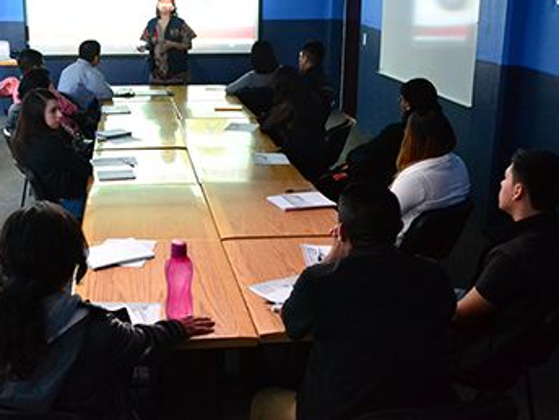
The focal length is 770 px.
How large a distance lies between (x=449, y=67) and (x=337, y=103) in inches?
151

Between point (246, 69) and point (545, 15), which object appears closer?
point (545, 15)

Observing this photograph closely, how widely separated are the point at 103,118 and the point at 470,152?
9.33 feet

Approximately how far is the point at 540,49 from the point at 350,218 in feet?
12.1

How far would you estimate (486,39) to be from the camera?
19.1 feet

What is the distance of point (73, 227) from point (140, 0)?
8.22 metres

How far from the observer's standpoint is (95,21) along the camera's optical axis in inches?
379

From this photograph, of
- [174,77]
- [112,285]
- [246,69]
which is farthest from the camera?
[246,69]

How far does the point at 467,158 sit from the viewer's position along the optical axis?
618cm

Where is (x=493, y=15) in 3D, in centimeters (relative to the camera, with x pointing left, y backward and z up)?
(-153, -567, 140)

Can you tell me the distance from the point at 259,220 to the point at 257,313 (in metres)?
0.98

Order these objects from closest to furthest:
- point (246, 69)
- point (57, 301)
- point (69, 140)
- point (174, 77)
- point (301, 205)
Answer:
1. point (57, 301)
2. point (301, 205)
3. point (69, 140)
4. point (174, 77)
5. point (246, 69)

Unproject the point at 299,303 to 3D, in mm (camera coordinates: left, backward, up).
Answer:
(-51, -2043, -243)

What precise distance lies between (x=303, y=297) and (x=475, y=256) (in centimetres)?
336

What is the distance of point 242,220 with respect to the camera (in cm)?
343

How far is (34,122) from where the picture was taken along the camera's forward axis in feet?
13.8

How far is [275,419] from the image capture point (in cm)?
237

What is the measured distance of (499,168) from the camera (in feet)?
18.7

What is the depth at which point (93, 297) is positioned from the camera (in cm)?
258

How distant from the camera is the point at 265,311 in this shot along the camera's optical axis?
2.51m

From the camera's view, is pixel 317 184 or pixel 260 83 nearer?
pixel 317 184

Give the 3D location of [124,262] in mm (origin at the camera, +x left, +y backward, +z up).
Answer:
(580, -2861, -198)
